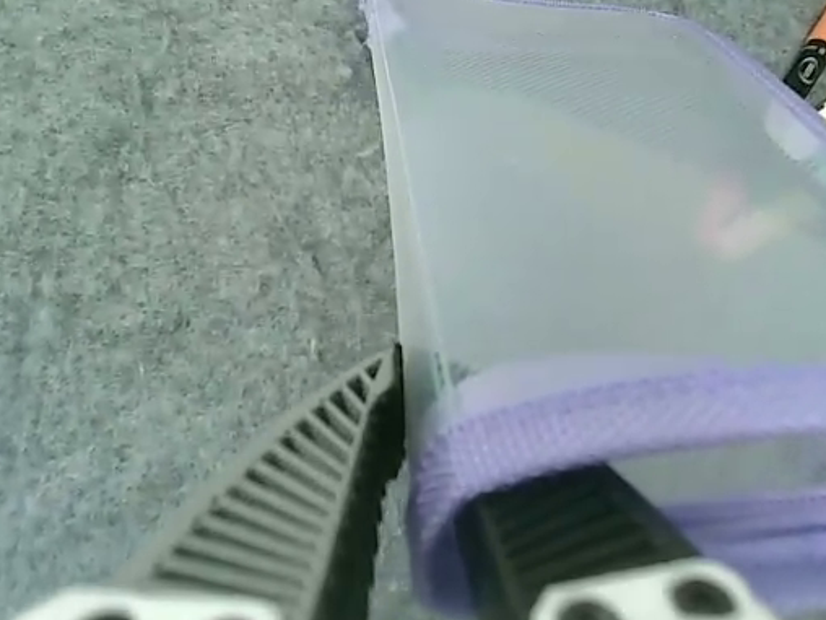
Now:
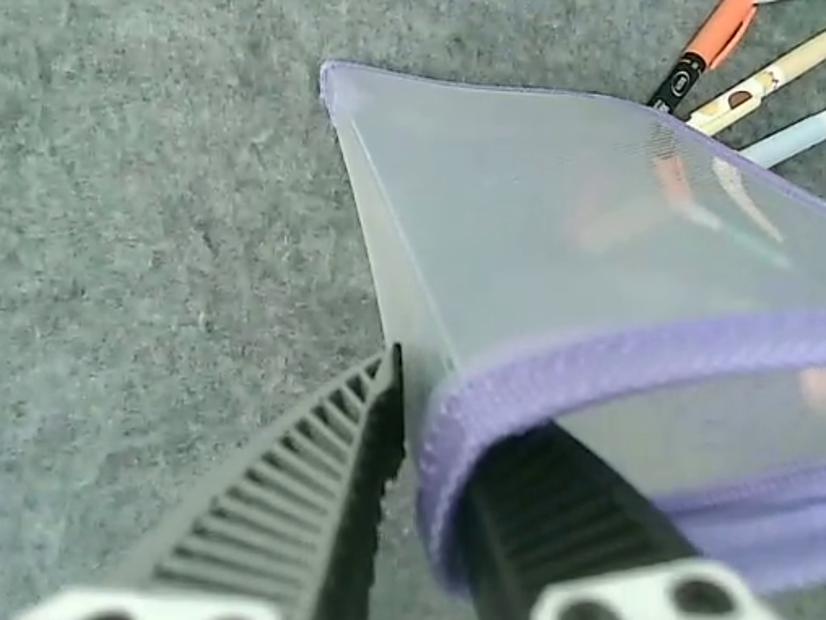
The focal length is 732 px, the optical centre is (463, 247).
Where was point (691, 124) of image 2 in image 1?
[823, 112]
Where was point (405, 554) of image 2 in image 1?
hidden
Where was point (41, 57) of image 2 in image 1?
[143, 84]
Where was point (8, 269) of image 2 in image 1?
[111, 301]
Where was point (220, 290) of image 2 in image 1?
[331, 316]
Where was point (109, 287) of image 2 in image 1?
[215, 317]
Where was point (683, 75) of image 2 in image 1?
[811, 61]
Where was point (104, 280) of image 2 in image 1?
[210, 310]
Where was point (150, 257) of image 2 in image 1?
[257, 284]
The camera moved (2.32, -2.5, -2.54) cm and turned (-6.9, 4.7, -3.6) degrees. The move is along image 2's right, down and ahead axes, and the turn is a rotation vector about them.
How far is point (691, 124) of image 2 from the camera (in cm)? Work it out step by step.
Match in image 1: (823, 112)
Lens distortion: small
Without the rotation = (823, 112) rotated by (6.9, -4.7, 3.6) degrees = (770, 46)
Disparity in x = 770 - 691 = 79 px
Pixels from centre = 770 - 463 = 307 px
Depth = (focal length × move right - pixels from centre × move ahead) / disparity = (732 × 2.32 - 307 × (-2.54)) / 79 = (1698.24 - (-779.78)) / 79 = 2478.02 / 79 = 31.4 cm
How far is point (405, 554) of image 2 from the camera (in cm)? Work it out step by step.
Match in image 1: hidden, so can't triangulate
Estimated depth ≈ 26.7 cm
